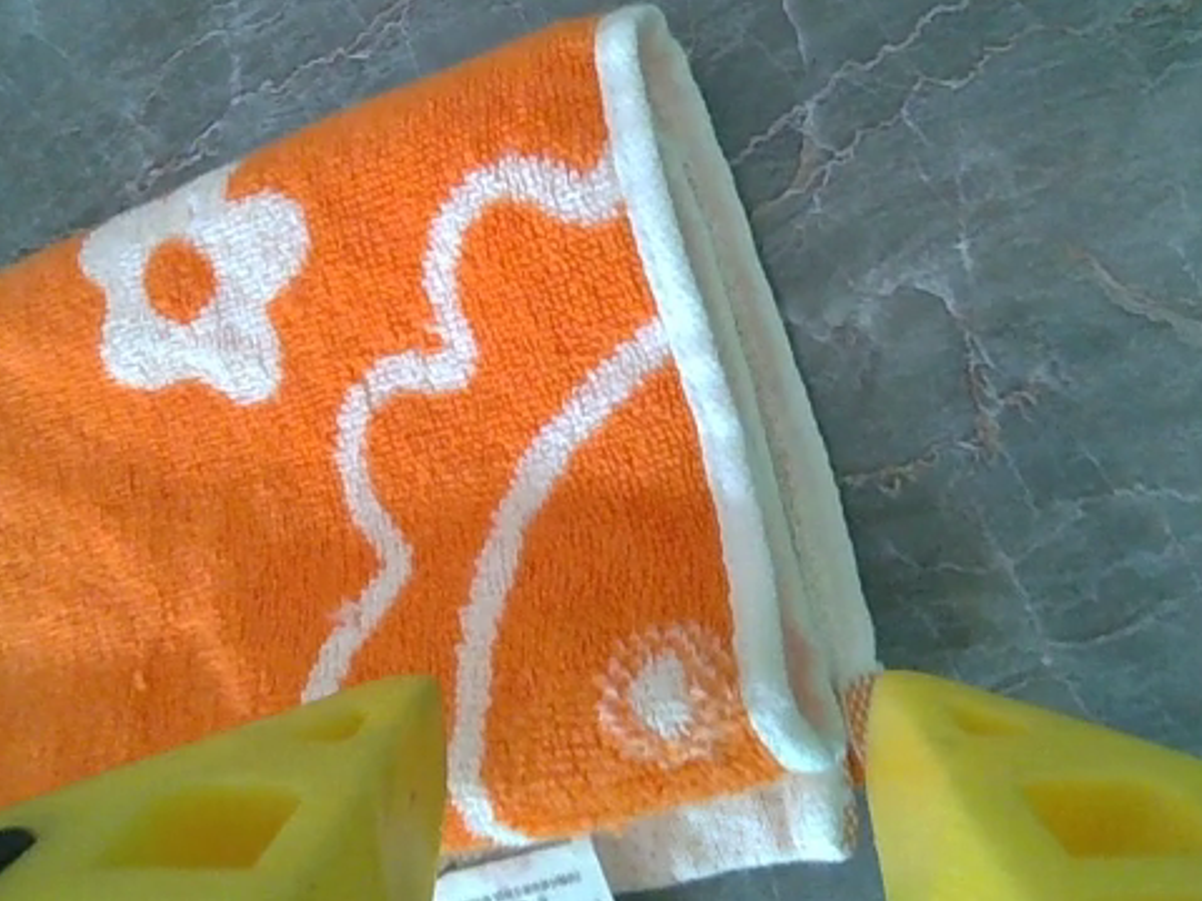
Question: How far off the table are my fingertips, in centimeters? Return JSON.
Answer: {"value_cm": 6.4}

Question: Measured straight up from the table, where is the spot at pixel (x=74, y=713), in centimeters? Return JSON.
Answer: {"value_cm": 1.8}

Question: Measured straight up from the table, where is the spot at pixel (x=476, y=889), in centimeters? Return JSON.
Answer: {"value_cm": 1.7}

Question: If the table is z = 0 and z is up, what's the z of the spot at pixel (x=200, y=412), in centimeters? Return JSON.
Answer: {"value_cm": 1.8}

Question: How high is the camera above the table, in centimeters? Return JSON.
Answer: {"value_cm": 15.3}

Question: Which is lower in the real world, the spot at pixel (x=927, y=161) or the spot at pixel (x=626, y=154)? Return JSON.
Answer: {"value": "spot at pixel (x=927, y=161)"}

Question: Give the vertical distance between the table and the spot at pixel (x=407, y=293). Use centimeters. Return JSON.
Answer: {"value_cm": 2.1}

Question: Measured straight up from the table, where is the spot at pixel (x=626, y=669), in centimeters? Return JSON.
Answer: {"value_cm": 2.8}

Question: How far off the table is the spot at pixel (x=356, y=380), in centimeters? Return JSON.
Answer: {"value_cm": 1.8}

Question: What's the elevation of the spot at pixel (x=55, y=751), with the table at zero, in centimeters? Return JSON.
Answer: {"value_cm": 1.9}

